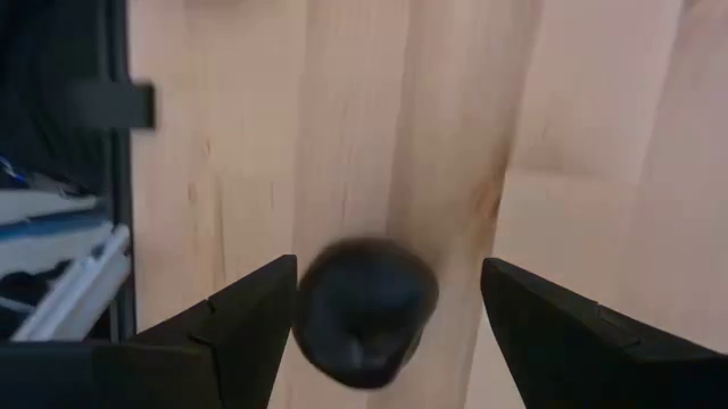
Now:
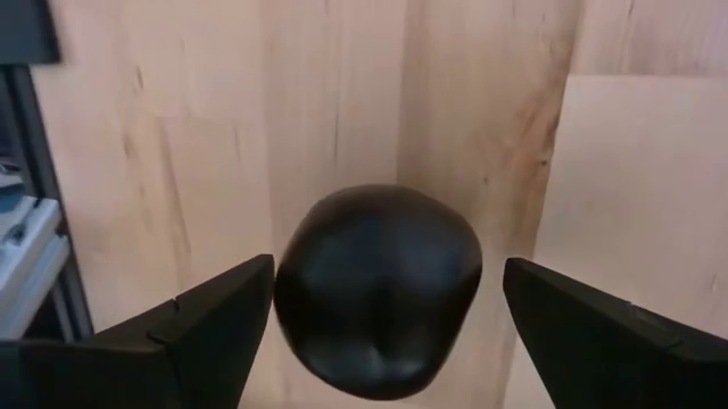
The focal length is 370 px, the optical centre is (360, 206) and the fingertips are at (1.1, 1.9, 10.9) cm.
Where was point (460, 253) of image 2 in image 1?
[423, 290]
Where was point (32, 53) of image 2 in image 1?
[133, 121]
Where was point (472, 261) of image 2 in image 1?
[431, 296]
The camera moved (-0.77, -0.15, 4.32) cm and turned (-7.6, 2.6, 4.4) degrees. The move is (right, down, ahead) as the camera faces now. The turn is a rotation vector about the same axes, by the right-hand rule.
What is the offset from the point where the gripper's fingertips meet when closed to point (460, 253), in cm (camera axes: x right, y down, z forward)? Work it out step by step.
In image 1: (423, 290)
Lens distortion: small
With the camera's turn undone = (423, 290) rotated by (7.6, -2.6, -4.4) degrees = (409, 235)
Shift in x = 409 - 460 = -51 px
Pixels from centre = 409 - 360 = 49 px
Depth = (focal length * move right - pixels from centre * move ahead) / shift = (370 * (-0.77) - 49 * 4.32) / (-51) = (-284.9 - 211.68) / (-51) = -496.58 / (-51) = 9.7 cm
Right of the camera = (x - centre x) * depth / focal length = (460 - 360) * 9.7 / 370 = 2.6 cm
Down from the camera = (y - centre y) * depth / focal length = (253 - 206) * 9.7 / 370 = 1.2 cm
Offset = (right, down, depth) - fingertips = (2.6, 1.2, 9.7) - (1.1, 1.9, 10.9) = (1.5, -0.7, -1.2) cm
Between the fingers? yes
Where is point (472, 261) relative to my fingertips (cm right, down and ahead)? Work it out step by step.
In image 1: (431, 296)
Lens distortion: small
With the camera's turn undone = (431, 296) rotated by (7.6, -2.6, -4.4) degrees = (417, 240)
Shift in x = 417 - 472 = -55 px
Pixels from centre = 417 - 360 = 57 px
Depth = (focal length * move right - pixels from centre * move ahead) / shift = (370 * (-0.77) - 57 * 4.32) / (-55) = (-284.9 - 246.24) / (-55) = -531.14 / (-55) = 9.7 cm
Right of the camera = (x - centre x) * depth / focal length = (472 - 360) * 9.7 / 370 = 2.9 cm
Down from the camera = (y - centre y) * depth / focal length = (261 - 206) * 9.7 / 370 = 1.4 cm
Offset = (right, down, depth) - fingertips = (2.9, 1.4, 9.7) - (1.1, 1.9, 10.9) = (1.8, -0.5, -1.2) cm
Between the fingers? yes
